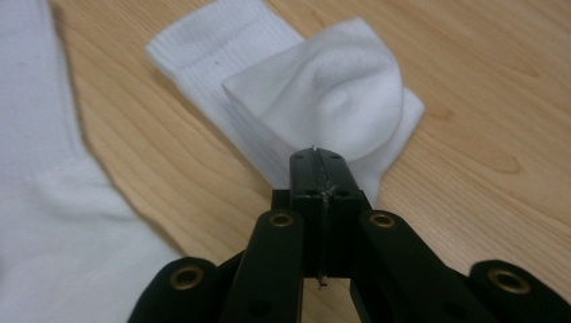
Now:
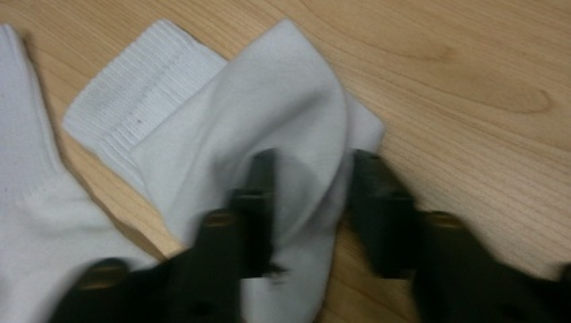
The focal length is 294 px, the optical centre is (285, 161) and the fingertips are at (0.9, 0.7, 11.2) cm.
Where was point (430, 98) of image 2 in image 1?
[434, 147]
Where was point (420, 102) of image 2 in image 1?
[427, 149]
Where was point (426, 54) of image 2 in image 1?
[433, 112]
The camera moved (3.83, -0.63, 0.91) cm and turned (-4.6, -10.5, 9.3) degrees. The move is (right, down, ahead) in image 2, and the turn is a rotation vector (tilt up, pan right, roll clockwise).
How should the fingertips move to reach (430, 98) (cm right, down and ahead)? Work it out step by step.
Match in image 1: (434, 147)
Lens distortion: small
Corrected for the turn = (434, 147) rotated by (4.6, 10.5, -9.3) degrees = (505, 88)
Disparity in x = 505 - 430 = 75 px
Pixels from centre = 505 - 285 = 220 px
Depth = (focal length * move right - pixels from centre * move ahead) / disparity = (294 * 3.83 - 220 * 0.91) / 75 = (1126.02 - 200.2) / 75 = 925.82 / 75 = 12.3 cm
Right of the camera = (x - centre x) * depth / focal length = (430 - 285) * 12.3 / 294 = 6.1 cm
Down from the camera = (y - centre y) * depth / focal length = (98 - 161) * 12.3 / 294 = -2.6 cm
Offset = (right, down, depth) - fingertips = (6.1, -2.6, 12.3) - (0.9, 0.7, 11.2) = (5.2, -3.3, 1.1) cm
Between the fingers? no
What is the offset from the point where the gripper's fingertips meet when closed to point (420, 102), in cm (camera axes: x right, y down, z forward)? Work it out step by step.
Match in image 1: (427, 149)
Lens distortion: small
Corrected for the turn = (427, 149) rotated by (4.6, 10.5, -9.3) degrees = (496, 92)
Disparity in x = 496 - 420 = 76 px
Pixels from centre = 496 - 285 = 211 px
Depth = (focal length * move right - pixels from centre * move ahead) / disparity = (294 * 3.83 - 211 * 0.91) / 76 = (1126.02 - 192.01) / 76 = 934.01 / 76 = 12.3 cm
Right of the camera = (x - centre x) * depth / focal length = (420 - 285) * 12.3 / 294 = 5.6 cm
Down from the camera = (y - centre y) * depth / focal length = (102 - 161) * 12.3 / 294 = -2.5 cm
Offset = (right, down, depth) - fingertips = (5.6, -2.5, 12.3) - (0.9, 0.7, 11.2) = (4.7, -3.2, 1.1) cm
Between the fingers? no
